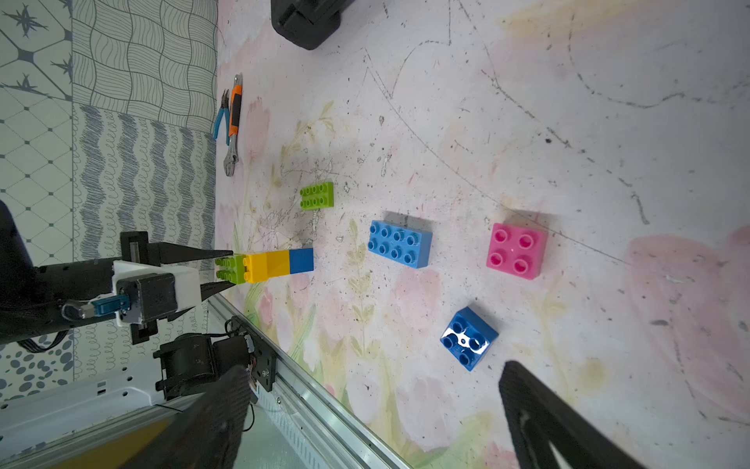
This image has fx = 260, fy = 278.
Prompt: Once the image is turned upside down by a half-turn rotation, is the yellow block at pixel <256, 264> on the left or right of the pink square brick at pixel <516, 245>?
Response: right

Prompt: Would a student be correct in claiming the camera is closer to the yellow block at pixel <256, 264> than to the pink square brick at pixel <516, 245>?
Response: no

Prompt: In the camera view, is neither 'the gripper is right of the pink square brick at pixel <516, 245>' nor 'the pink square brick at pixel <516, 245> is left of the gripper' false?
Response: no

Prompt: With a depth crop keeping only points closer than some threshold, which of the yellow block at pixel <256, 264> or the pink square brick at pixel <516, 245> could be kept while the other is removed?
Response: the pink square brick

